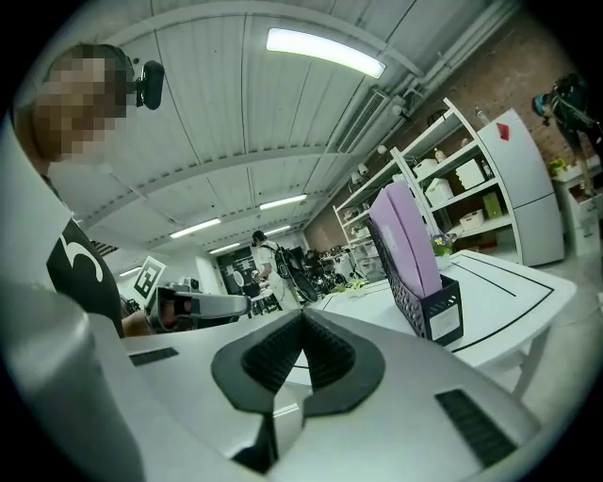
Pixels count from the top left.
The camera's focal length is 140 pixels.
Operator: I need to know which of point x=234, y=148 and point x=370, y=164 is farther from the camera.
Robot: point x=370, y=164
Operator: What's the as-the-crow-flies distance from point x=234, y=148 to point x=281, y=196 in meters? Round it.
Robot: 2.3m
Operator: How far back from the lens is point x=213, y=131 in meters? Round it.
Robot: 1.4m
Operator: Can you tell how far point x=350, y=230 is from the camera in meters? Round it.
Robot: 3.7m
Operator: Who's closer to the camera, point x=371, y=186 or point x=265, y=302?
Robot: point x=371, y=186
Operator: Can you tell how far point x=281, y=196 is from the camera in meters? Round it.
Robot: 4.1m
